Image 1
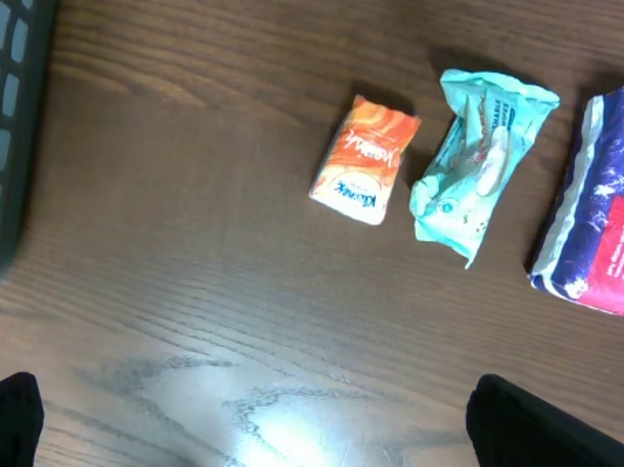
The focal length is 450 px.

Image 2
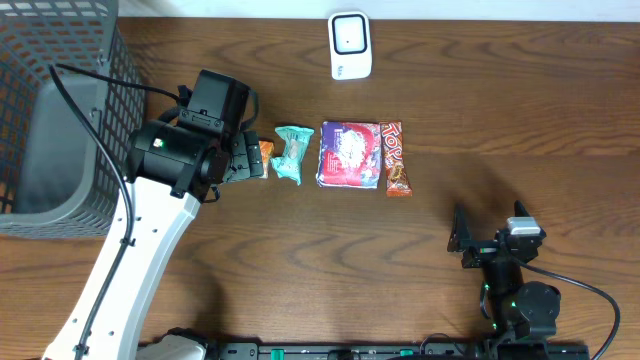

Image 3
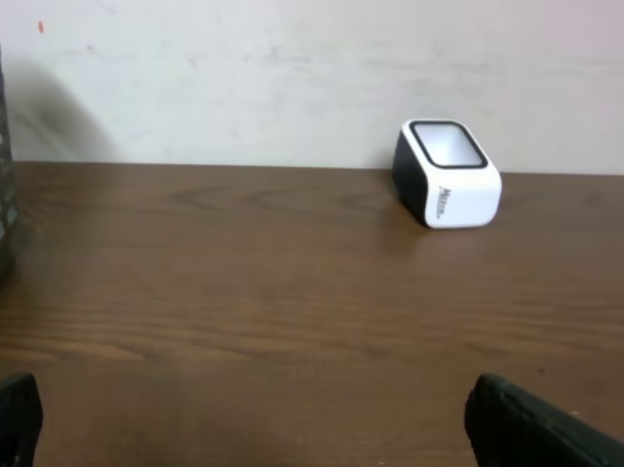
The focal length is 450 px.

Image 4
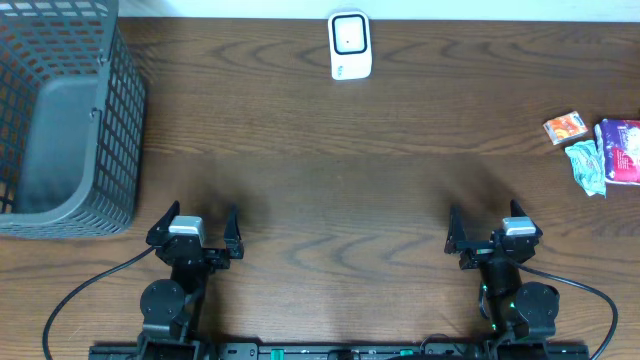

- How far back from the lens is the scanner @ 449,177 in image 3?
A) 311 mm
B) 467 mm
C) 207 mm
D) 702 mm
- B)
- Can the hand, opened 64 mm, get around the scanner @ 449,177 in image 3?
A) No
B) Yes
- A)
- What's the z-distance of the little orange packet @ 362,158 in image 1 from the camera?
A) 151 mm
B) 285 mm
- B)
